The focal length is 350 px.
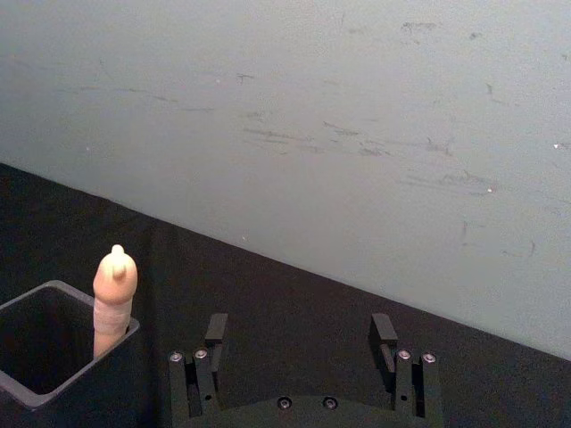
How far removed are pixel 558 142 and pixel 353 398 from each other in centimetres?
28.2

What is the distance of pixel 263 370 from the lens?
1.024ft

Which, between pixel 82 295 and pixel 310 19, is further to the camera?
pixel 310 19

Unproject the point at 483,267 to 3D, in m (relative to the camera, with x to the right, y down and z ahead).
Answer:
(0.209, 0.056, 0.366)

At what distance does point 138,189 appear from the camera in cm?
53.4

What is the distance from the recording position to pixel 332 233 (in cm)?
42.4

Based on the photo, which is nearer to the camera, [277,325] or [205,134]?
[277,325]

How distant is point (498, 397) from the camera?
1.011 ft

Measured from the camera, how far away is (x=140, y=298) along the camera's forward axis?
0.370m

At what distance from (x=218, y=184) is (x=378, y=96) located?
231mm

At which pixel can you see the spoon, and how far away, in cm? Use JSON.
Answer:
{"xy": [112, 299], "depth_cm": 14.7}

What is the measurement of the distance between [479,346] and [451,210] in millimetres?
142

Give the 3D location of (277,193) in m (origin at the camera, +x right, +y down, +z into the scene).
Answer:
(-0.008, -0.025, 0.436)

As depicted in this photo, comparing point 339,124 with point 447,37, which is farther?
point 339,124

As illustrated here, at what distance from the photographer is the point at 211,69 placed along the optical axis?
0.412 meters

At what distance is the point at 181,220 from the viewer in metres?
0.519

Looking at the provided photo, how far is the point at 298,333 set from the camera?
35.0cm

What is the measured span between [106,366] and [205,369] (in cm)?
5.2
